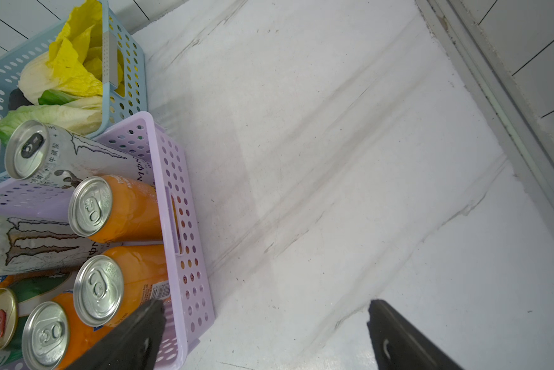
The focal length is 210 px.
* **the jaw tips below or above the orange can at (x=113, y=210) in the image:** below
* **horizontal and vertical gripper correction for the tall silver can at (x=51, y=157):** 19 cm left, 3 cm up
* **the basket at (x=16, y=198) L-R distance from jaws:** 25 cm left
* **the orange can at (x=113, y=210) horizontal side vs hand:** left
